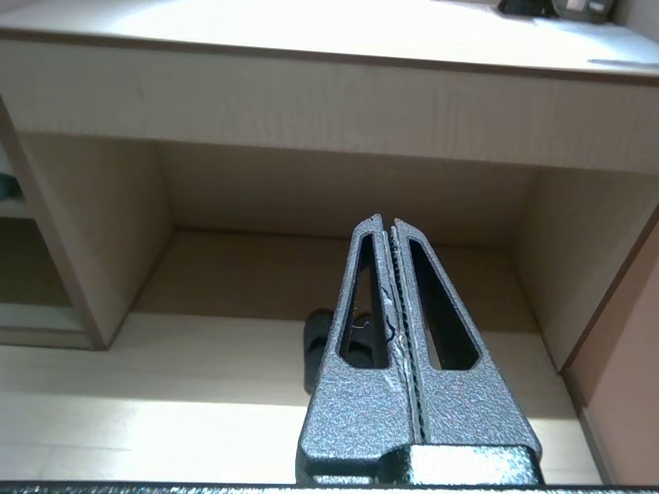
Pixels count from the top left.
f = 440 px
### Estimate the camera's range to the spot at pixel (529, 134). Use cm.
70 cm.

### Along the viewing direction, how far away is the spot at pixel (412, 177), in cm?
134 cm.

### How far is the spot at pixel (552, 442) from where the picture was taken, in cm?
98 cm.

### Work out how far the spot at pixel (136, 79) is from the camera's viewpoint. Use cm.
70 cm.

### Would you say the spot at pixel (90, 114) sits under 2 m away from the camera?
Yes.

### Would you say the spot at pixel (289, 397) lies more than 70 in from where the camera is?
No.

